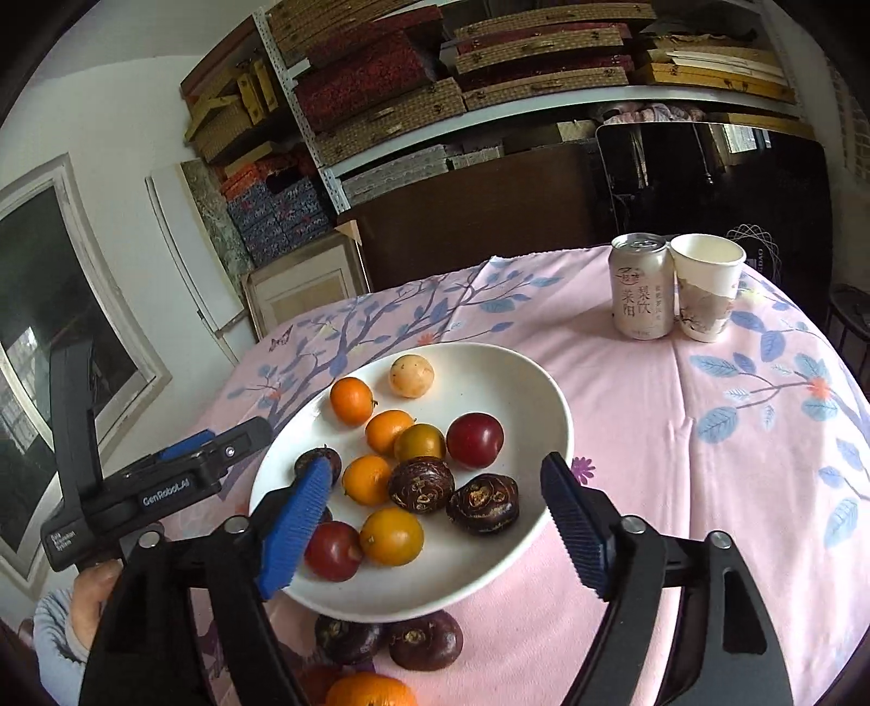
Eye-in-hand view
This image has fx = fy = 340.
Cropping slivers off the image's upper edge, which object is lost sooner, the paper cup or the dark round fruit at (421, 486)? The paper cup.
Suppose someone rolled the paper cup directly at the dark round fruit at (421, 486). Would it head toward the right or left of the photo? Left.
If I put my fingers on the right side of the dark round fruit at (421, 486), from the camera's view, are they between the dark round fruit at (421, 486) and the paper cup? Yes.
